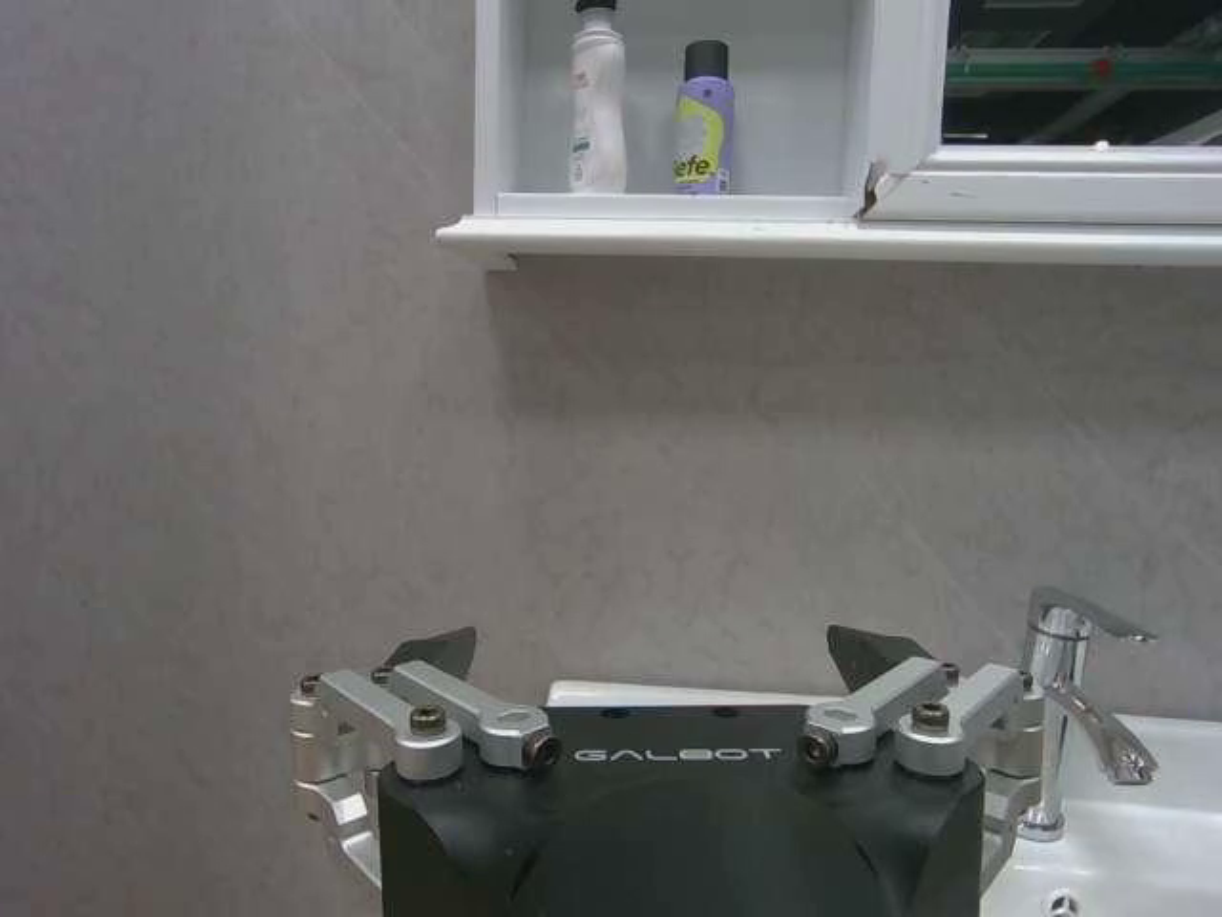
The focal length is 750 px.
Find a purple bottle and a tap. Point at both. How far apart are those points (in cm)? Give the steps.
Purple bottle: pixel (707, 94), depth ≈ 54.4 cm
Tap: pixel (1062, 621), depth ≈ 52.7 cm
Gap across the image ≈ 45.5 cm
Depth gap = 54.4 - 52.7 = 1.7 cm
Total distance = √(gap across the image² + depth gap²) = √(45.5² + 1.7²) = 45.5 cm
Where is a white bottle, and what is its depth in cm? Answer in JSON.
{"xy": [596, 153], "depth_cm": 54.3}
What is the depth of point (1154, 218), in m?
0.479
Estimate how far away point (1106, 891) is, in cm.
52.0
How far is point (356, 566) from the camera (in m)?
0.680
